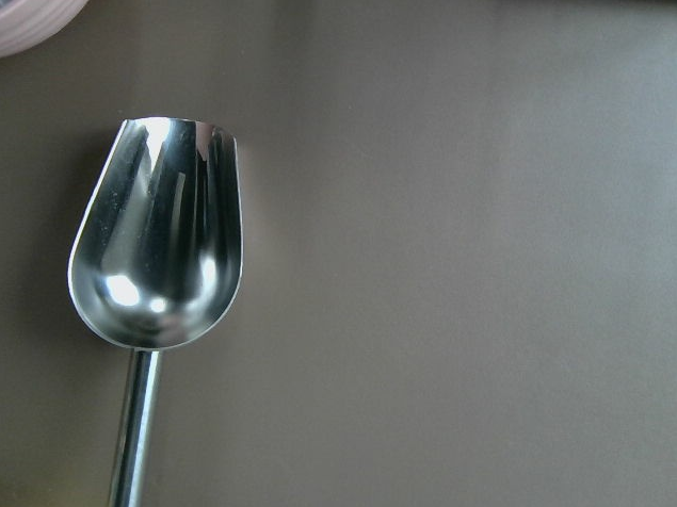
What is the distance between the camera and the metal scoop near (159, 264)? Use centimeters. 30.5 cm
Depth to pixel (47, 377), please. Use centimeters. 32.1 cm
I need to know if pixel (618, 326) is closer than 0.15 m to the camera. No
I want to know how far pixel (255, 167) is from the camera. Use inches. 12.9 in
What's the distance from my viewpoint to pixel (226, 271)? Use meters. 0.298 m
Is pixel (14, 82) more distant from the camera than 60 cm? No
